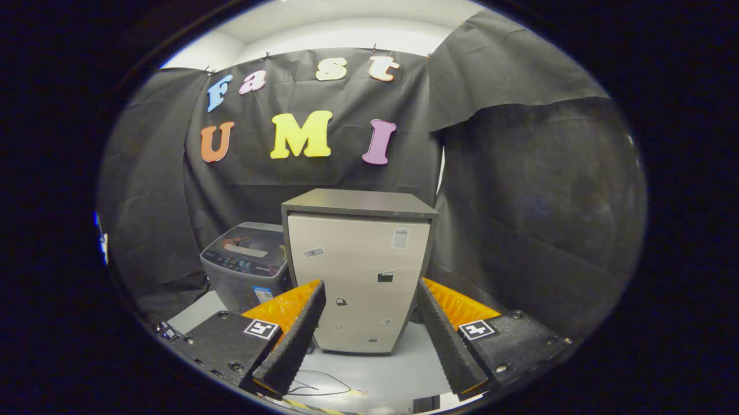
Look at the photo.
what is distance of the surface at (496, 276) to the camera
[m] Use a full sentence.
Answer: Relative to the camera, the surface at (496, 276) sits at a depth of 0.608 m.
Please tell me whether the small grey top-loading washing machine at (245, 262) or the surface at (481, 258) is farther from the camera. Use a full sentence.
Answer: Measured from the camera, the farther of the small grey top-loading washing machine at (245, 262) and the surface at (481, 258) is the surface at (481, 258).
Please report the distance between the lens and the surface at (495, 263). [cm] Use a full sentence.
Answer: The surface at (495, 263) appears at a camera distance of 62.4 cm.
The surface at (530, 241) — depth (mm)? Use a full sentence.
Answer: From the lens, the surface at (530, 241) is about 463 mm away.
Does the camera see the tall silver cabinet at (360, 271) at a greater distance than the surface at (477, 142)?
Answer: Nope
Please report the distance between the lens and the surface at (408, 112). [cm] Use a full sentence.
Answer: The camera is separated from the surface at (408, 112) by 93.8 cm.
